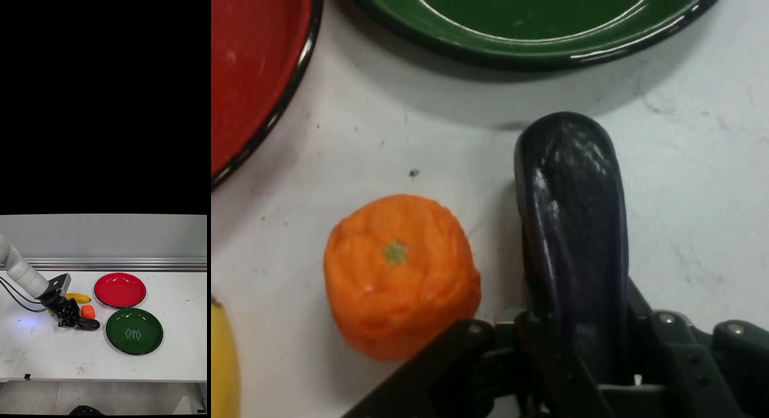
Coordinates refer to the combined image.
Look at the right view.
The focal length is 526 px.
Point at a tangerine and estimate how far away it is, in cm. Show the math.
Pixel: (400, 275)
Edge pixels: (331, 309), (467, 241)
Size in the image = sqrt((467 - 331)^2 + (309 - 241)^2) = 152 px
True size ≈ 5.4 cm
Distance from the camera = focal length * true size / size in the image = 526 * 5.4 / 152 = 18.7 cm
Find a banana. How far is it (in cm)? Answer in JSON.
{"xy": [220, 366], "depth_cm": 19.8}
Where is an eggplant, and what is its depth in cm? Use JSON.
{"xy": [578, 244], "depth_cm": 16.3}
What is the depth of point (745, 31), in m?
0.272
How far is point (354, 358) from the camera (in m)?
0.220
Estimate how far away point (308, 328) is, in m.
0.224
